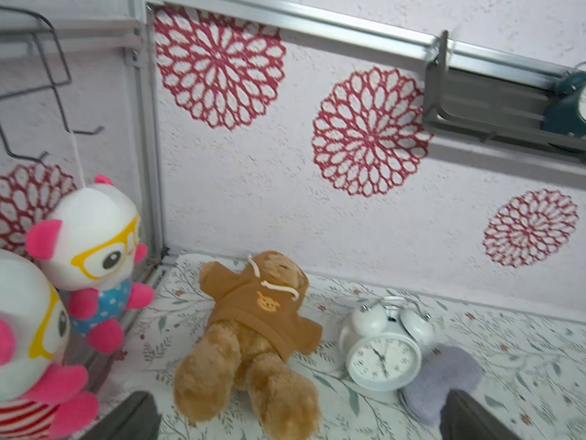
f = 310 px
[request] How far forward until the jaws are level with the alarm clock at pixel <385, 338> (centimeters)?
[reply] 23.7 centimeters
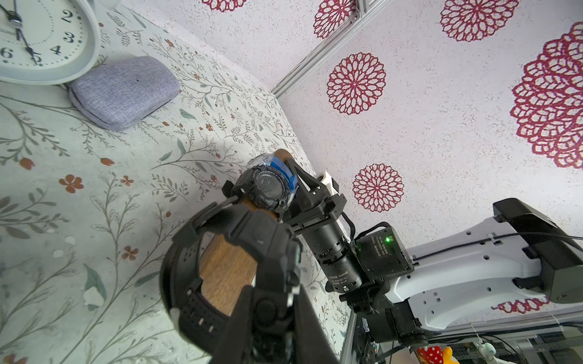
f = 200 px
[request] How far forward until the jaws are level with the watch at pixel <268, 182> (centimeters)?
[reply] 14.4 centimeters
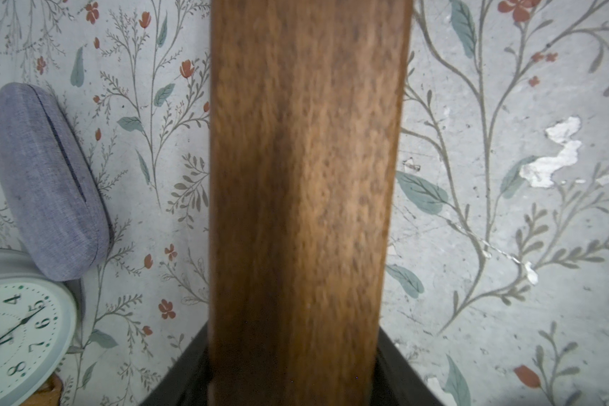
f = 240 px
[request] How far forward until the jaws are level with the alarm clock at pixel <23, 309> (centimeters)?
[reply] 5.7 centimeters
